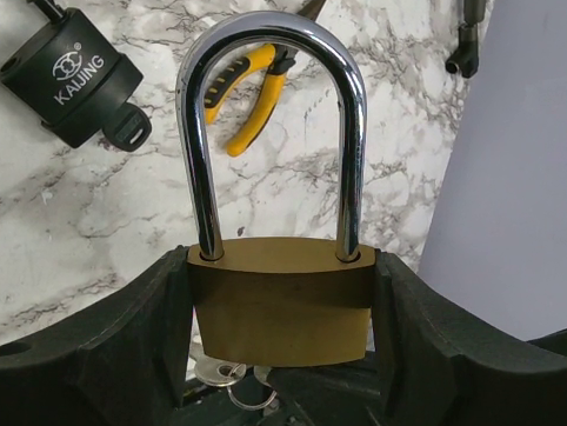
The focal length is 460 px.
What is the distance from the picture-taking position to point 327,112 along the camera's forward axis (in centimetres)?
44.9

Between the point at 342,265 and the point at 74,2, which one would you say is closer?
the point at 342,265

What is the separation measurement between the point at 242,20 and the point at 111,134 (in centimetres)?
19.3

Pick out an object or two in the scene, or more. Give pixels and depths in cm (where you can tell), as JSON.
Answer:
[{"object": "chrome shackle", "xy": [273, 31], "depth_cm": 9.8}, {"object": "key", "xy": [234, 375]}]

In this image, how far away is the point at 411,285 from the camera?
10.8cm

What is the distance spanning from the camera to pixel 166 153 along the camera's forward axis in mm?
324

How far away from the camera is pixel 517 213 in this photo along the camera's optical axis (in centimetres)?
69.6

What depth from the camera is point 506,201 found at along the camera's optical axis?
706 mm

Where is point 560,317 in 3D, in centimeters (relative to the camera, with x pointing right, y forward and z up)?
(41.3, 66.6, -15.6)

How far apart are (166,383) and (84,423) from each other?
0.130ft

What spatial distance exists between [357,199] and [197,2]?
9.35 inches

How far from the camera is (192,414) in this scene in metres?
0.440

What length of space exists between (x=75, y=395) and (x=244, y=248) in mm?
78

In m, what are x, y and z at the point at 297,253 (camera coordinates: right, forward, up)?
(0.004, 0.138, -0.012)

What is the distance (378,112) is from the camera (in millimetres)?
521

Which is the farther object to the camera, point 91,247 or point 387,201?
point 387,201

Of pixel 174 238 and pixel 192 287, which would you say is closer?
pixel 192 287

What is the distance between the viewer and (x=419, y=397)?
82mm
